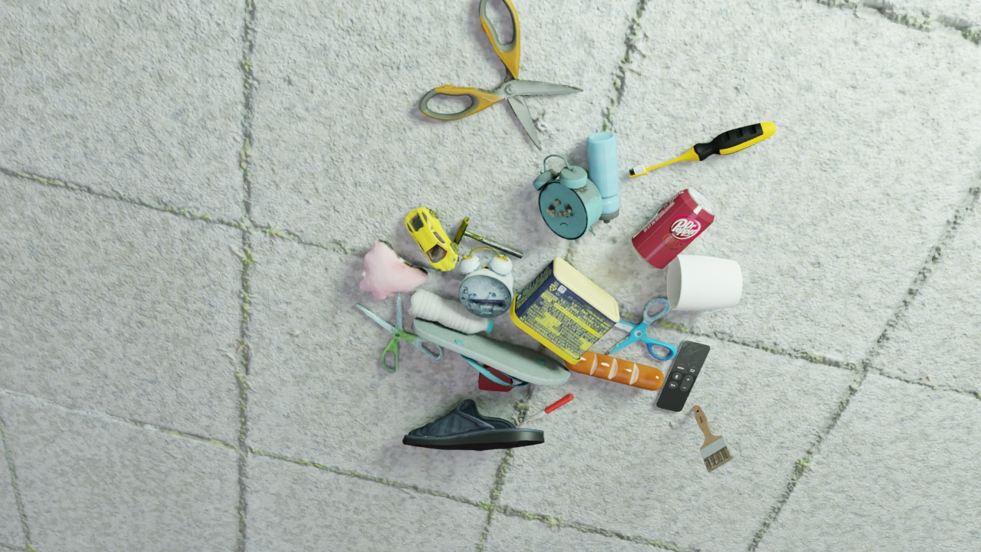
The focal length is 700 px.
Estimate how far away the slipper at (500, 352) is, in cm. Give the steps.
Opposite edges: (411, 326), (568, 378)
Real size parallel to the image plane ≈ 26.5 cm
Apparent size = √((568 − 411)² + (378 − 326)²) = 165 px
Distance from the camera = focal length × real size / apparent size = 700 × 26.5 / 165 = 112.4 cm
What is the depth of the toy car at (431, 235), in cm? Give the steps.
Opposite edges: (412, 209), (452, 269)
Real size parallel to the image plane ≈ 10.8 cm
Apparent size = √((452 − 412)² + (269 − 209)²) = 72 px
Distance from the camera = focal length × real size / apparent size = 700 × 10.8 / 72 = 105.0 cm
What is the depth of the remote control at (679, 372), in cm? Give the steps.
Opposite edges: (696, 342), (666, 409)
Real size parallel to the image plane ≈ 12.1 cm
Apparent size = √((696 − 666)² + (409 − 342)²) = 73 px
Distance from the camera = focal length × real size / apparent size = 700 × 12.1 / 73 = 116.0 cm
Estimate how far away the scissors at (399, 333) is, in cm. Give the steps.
Opposite edges: (358, 303), (388, 372)
Real size parallel to the image plane ≈ 12.4 cm
Apparent size = √((388 − 358)² + (372 − 303)²) = 75 px
Distance from the camera = focal length × real size / apparent size = 700 × 12.4 / 75 = 115.7 cm
